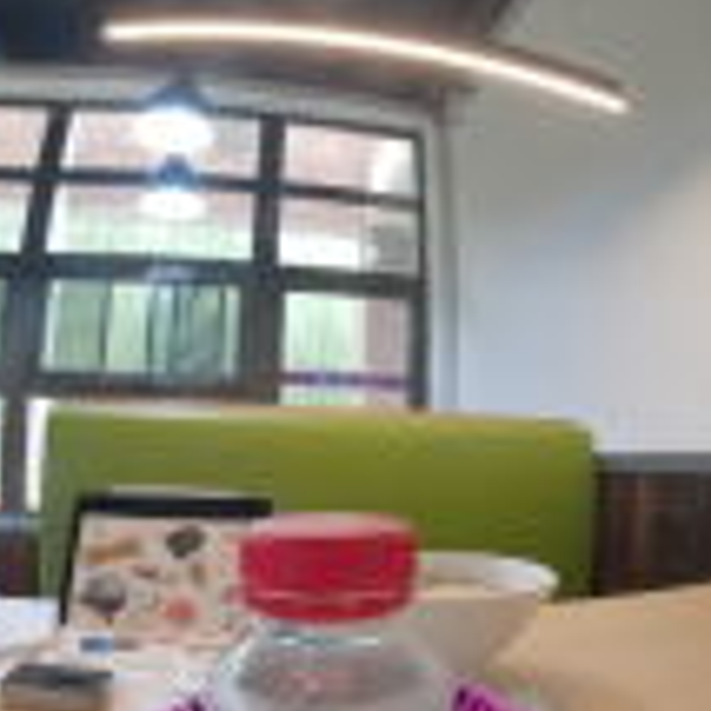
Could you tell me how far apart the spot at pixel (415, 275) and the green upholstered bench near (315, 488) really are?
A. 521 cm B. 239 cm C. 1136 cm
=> B. 239 cm
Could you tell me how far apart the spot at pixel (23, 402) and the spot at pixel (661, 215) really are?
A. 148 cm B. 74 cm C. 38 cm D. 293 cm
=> D. 293 cm
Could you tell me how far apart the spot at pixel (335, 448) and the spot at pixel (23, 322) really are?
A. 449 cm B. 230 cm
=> B. 230 cm
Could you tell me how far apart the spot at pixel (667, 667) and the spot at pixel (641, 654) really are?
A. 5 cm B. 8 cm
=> A. 5 cm
